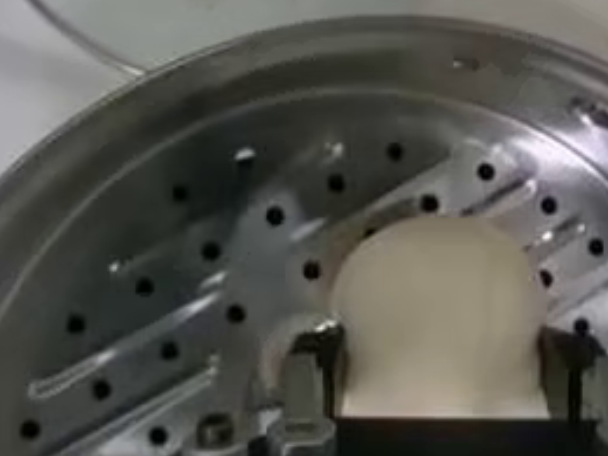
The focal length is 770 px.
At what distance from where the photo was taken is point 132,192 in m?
0.265

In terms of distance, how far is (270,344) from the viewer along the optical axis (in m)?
0.271

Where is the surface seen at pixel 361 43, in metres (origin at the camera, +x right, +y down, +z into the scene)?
(0.016, -0.052, 0.211)

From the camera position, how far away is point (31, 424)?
0.265 meters

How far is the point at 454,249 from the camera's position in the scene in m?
0.231

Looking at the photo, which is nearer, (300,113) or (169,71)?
(169,71)

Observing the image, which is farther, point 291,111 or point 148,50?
point 148,50

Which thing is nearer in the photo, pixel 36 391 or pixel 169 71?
pixel 169 71

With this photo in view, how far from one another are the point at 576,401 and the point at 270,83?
0.128 m

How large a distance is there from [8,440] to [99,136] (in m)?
0.117

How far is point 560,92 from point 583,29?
2.5 centimetres

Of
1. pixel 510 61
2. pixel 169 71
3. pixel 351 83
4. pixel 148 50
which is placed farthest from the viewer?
pixel 148 50

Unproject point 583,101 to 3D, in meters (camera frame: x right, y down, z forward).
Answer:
(0.088, -0.040, 0.230)

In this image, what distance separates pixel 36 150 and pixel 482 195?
6.13 inches

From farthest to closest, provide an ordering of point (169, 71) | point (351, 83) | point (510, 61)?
1. point (351, 83)
2. point (510, 61)
3. point (169, 71)

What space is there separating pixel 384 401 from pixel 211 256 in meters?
0.082

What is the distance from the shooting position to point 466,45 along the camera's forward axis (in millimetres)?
217

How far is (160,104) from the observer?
20.8cm

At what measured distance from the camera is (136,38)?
0.422 meters

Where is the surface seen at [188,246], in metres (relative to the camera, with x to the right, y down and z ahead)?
(-0.038, 0.006, 0.271)

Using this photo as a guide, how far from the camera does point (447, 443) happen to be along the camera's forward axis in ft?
0.525

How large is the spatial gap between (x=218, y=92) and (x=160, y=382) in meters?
0.104

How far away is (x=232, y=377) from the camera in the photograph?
27.1cm
